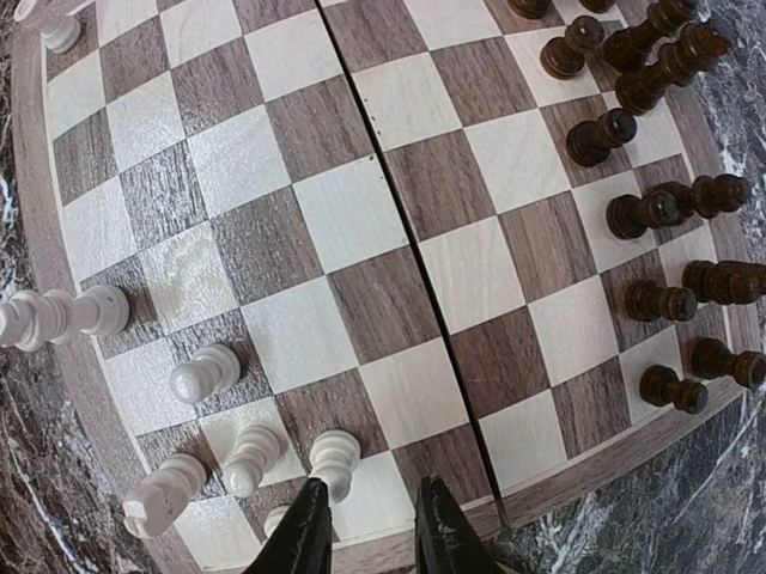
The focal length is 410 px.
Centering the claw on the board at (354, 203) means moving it six millimetres left and fifty-seven millimetres up.
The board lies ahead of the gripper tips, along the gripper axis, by sixty-two millimetres.
